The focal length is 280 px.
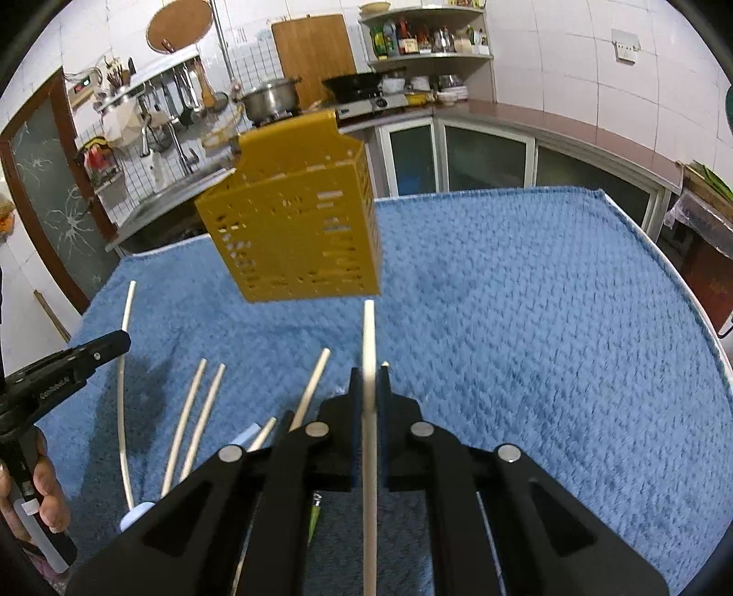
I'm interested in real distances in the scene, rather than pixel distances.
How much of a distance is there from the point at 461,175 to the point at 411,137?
30.7cm

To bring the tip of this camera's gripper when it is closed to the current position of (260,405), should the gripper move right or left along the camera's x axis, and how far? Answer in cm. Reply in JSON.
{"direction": "left", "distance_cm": 8.7}

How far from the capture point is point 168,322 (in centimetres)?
30.0

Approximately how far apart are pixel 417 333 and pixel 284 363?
0.116 meters

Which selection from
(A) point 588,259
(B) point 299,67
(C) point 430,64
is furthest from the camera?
(C) point 430,64

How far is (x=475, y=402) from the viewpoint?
0.585 feet

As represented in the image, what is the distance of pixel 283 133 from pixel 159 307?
0.968 feet

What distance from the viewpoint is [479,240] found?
307 mm

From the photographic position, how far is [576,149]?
61.6 cm

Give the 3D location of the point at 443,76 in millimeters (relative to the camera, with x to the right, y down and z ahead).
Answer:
(472, -1397, 1297)

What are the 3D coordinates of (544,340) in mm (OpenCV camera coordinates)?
(147, 32, 200)

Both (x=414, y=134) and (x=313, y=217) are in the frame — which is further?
(x=414, y=134)

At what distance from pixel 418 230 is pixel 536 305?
17.2 centimetres

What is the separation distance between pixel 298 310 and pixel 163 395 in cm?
17.3

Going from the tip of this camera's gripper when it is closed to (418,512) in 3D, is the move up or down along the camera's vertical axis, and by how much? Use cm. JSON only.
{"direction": "down", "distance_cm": 9.1}

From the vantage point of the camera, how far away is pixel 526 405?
167 mm

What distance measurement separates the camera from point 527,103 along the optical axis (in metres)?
1.091

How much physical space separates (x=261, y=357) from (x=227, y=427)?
0.237ft

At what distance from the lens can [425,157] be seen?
48.75 inches

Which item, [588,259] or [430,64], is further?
[430,64]

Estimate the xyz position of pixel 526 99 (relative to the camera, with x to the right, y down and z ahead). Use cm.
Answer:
(88.4, -112.3, 108.3)

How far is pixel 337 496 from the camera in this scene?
0.148 metres

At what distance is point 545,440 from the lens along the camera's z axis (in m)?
0.145

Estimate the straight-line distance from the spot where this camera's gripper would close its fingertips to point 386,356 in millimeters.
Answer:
92

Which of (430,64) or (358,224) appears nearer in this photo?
(358,224)

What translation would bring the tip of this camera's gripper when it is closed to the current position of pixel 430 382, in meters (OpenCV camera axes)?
(0.045, 0.023, 0.068)

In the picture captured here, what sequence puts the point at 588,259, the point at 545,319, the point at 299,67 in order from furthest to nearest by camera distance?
the point at 299,67 → the point at 588,259 → the point at 545,319
